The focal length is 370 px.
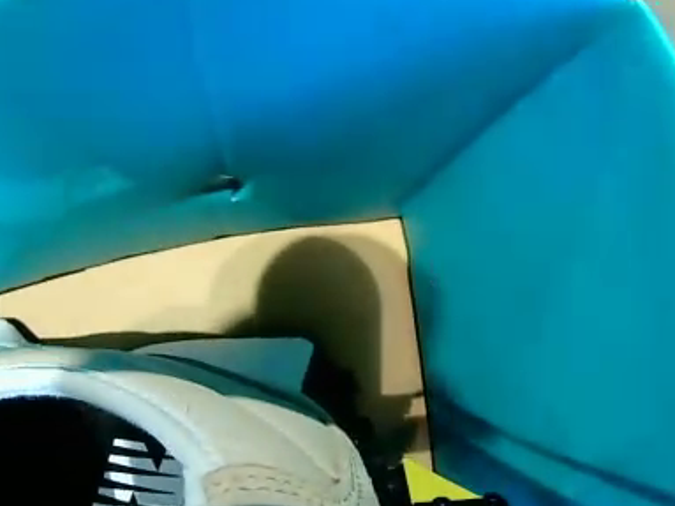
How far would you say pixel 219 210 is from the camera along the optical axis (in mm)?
122

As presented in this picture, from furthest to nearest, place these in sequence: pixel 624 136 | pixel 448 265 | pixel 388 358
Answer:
1. pixel 388 358
2. pixel 448 265
3. pixel 624 136

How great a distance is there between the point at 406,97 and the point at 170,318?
123 mm

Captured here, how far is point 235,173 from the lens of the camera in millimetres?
99

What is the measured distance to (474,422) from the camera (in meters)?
0.108

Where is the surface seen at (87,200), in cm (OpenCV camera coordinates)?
(-7.1, -1.9, 8.9)

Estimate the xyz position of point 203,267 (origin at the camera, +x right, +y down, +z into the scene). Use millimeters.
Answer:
(-56, 4, 149)

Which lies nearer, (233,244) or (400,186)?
(400,186)

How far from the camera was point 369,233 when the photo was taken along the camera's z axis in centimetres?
16.2

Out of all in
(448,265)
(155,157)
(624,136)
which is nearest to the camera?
(624,136)

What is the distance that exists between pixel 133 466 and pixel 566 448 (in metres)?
0.153

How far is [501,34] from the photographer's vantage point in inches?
2.10

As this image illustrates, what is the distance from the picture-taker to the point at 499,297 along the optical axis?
0.093m

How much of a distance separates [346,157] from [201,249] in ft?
0.264

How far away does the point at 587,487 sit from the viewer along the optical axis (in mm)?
55

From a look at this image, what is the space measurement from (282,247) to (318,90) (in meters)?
0.092

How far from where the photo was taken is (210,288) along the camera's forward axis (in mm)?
148

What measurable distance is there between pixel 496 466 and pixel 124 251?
0.524 feet

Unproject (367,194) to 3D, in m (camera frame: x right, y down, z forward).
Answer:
(0.010, -0.021, 0.132)

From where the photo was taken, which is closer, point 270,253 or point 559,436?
point 559,436

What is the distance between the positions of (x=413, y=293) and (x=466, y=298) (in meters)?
0.047

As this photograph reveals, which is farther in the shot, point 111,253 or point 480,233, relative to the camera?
point 111,253

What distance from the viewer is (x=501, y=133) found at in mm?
84
